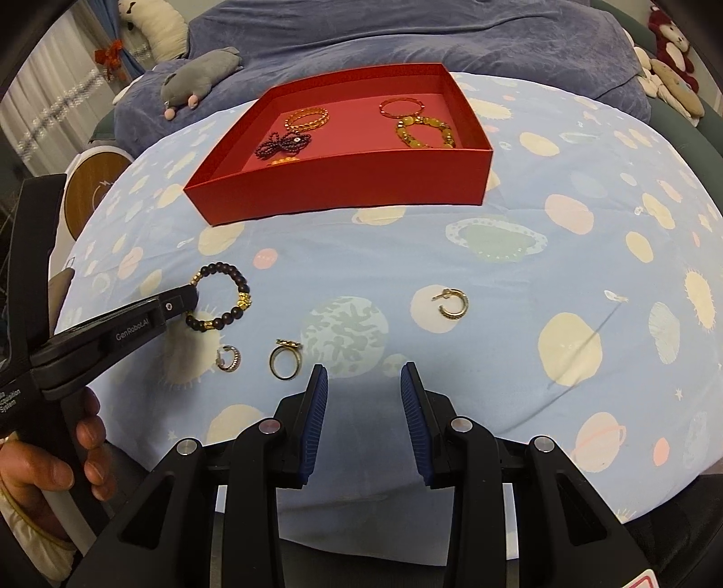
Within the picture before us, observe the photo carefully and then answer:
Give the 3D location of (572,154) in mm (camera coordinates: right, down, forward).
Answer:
(222, -159, 203)

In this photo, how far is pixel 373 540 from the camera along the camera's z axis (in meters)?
0.103

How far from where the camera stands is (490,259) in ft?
0.539

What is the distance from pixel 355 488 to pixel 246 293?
0.465 feet

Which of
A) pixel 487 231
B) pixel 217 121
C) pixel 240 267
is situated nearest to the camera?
pixel 487 231

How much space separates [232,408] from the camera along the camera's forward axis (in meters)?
0.149

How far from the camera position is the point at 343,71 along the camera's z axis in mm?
274

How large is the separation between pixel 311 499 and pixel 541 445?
11.3cm

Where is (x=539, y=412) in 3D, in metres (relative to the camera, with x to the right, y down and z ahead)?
(0.092, 0.056, 0.117)

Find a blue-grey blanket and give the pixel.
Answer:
[406,35]

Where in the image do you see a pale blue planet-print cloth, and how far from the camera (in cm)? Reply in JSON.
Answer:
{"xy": [497, 281], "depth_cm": 15.7}

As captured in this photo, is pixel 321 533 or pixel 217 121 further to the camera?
pixel 217 121

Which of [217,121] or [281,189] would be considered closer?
[281,189]

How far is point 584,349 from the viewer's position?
0.411ft

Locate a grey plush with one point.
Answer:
(198, 76)

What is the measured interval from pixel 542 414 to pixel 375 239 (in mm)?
150

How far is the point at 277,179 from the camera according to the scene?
180 mm

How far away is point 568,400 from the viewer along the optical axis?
0.378ft

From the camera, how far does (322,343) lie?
0.522 feet

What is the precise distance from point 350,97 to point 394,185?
0.242 m
